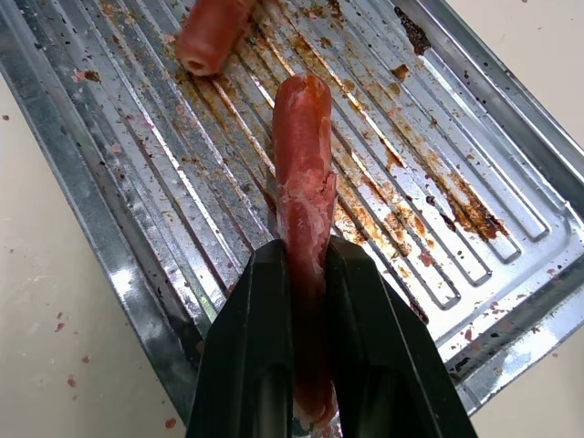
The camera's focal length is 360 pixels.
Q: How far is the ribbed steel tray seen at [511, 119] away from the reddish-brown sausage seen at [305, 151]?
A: My estimate is 0.092 metres.
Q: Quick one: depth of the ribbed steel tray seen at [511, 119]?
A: The ribbed steel tray seen at [511, 119] sits about 0.135 metres away.
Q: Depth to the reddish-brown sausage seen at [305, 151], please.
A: It's roughly 0.096 metres from the lens.
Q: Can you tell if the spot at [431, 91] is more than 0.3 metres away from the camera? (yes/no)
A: No.
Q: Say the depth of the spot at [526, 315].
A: It's about 0.117 metres away.
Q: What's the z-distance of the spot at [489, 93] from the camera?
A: Estimated at 0.138 metres.
